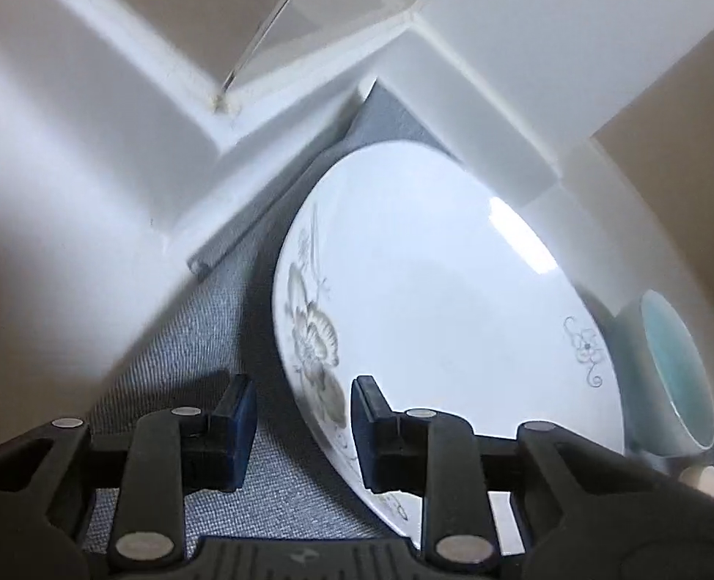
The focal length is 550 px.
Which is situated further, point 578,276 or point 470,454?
point 578,276

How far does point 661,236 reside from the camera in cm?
50.6

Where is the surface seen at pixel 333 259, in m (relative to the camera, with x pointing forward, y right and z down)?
(0.225, -0.010, -0.012)

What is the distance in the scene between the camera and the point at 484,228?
0.305 meters

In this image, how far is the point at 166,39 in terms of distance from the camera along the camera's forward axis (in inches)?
6.51

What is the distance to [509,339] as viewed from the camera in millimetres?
297

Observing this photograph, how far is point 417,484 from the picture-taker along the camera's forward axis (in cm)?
10.7

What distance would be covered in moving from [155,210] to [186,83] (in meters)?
0.051

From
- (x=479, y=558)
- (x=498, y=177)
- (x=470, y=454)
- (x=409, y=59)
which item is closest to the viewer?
(x=479, y=558)

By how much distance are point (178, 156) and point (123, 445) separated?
0.118 m

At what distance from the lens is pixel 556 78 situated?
0.337 m

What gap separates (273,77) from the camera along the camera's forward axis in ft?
0.642

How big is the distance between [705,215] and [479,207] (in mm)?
351

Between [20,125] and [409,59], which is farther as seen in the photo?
[409,59]

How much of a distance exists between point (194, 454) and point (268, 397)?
91 mm

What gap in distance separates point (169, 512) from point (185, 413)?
0.119ft

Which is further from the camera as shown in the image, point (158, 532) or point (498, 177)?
point (498, 177)

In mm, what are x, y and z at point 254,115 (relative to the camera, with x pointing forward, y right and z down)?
(182, -35, -61)

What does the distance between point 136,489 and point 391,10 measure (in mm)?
296

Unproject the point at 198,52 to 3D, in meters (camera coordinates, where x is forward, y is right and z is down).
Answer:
(0.165, -0.053, -0.080)

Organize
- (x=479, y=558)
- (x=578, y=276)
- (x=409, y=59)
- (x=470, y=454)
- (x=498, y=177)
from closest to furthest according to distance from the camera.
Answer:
1. (x=479, y=558)
2. (x=470, y=454)
3. (x=409, y=59)
4. (x=498, y=177)
5. (x=578, y=276)

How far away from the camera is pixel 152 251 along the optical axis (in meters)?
0.190

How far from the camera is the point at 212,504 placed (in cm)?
15.9
